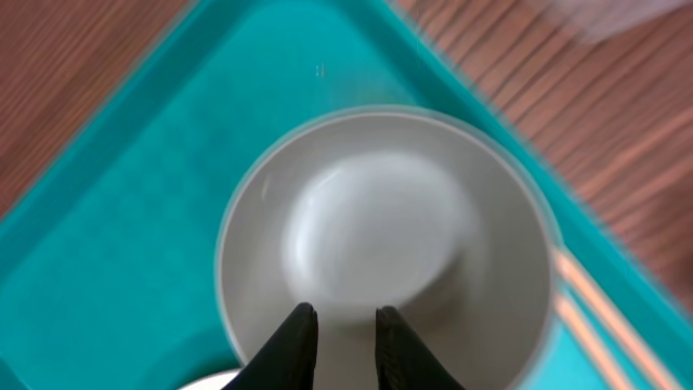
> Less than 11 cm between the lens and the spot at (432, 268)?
no
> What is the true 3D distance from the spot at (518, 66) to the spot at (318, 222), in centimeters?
11.4 cm
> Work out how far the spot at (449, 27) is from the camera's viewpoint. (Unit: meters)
0.159 m
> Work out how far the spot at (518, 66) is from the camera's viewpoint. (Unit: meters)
0.156 m
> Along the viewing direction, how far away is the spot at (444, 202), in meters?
0.152 m
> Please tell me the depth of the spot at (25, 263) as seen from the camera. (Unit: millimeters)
201 mm
